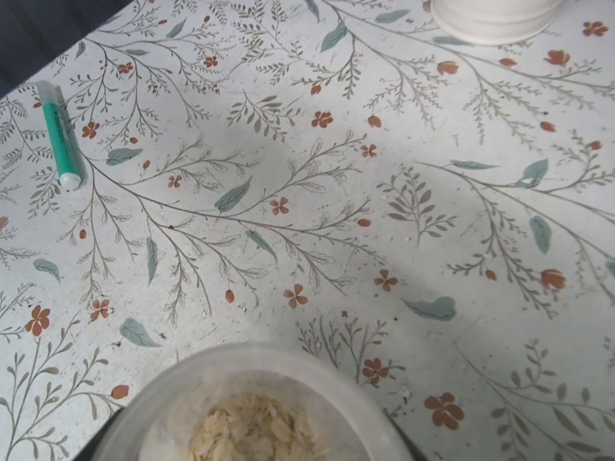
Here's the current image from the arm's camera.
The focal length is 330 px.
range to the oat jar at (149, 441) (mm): 69
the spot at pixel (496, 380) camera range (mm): 186
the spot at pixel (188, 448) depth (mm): 71
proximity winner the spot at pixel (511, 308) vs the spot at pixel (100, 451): spot at pixel (100, 451)
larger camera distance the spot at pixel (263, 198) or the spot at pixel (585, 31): spot at pixel (585, 31)
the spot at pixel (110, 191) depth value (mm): 248
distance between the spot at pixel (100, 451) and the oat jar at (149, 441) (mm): 10
